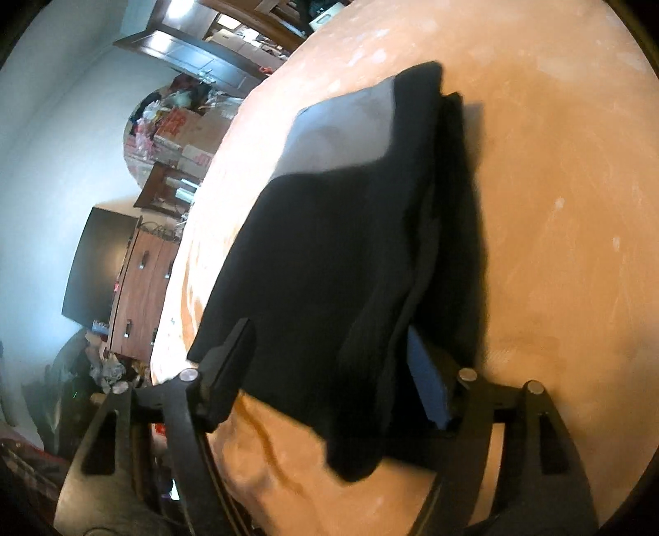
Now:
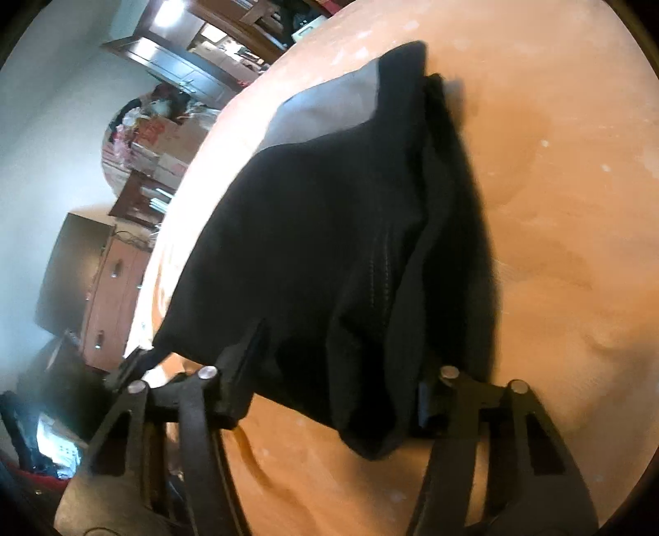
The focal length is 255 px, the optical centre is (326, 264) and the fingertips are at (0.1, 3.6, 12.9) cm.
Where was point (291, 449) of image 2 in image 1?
[305, 453]
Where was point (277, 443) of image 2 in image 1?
[294, 446]
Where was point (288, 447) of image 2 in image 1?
[303, 451]
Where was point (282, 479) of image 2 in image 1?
[296, 476]
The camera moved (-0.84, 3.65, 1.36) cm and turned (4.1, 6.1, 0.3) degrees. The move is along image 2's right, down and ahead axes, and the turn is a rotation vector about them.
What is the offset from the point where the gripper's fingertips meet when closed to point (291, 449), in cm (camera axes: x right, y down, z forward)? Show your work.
Same point in image 1: (305, 453)
Lens distortion: too large to triangulate
Estimated depth ≈ 11.7 cm
Right of the camera ≈ -2.0 cm
Down from the camera ≈ 10.6 cm
From the fingertips = (right, down, depth) − fingertips = (-2.0, 10.6, 11.7) − (0.1, 3.6, 12.9) = (-2.1, 7.0, -1.2) cm
Between the fingers? no
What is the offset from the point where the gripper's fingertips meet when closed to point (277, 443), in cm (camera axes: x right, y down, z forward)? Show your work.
Same point in image 1: (294, 446)
Lens distortion: too large to triangulate
Estimated depth ≈ 12.5 cm
Right of the camera ≈ -3.0 cm
Down from the camera ≈ 10.8 cm
From the fingertips = (right, down, depth) − fingertips = (-3.0, 10.8, 12.5) − (0.1, 3.6, 12.9) = (-3.1, 7.2, -0.4) cm
Between the fingers? no
